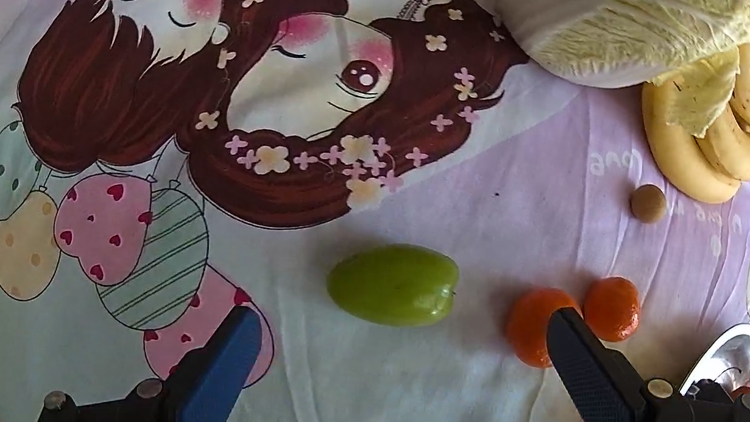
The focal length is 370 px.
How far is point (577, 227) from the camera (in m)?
0.198
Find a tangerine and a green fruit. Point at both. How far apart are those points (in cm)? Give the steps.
Tangerine: pixel (526, 326), depth ≈ 16.2 cm
Green fruit: pixel (388, 285), depth ≈ 14.8 cm
Offset in the image plane ≈ 6.9 cm
Depth offset = 16.2 − 14.8 = 1.4 cm
Total distance = √(offset in the image plane² + depth offset²) = √(6.9² + 1.4²) = 7.0 cm
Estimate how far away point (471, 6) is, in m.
0.214
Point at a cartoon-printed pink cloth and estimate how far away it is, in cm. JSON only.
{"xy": [252, 67], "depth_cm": 17.7}
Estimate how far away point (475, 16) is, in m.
0.212
